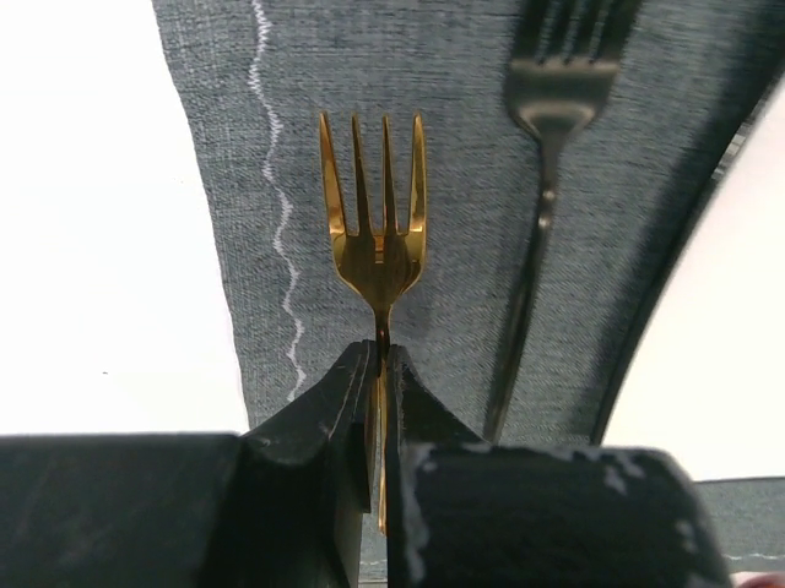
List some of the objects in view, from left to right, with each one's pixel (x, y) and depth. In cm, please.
1. gray cloth placemat: [253, 79]; 11.4 cm
2. black fork: [564, 64]; 11.3 cm
3. white plate: [704, 385]; 17.7 cm
4. gray cloth placemat: [748, 516]; 25.5 cm

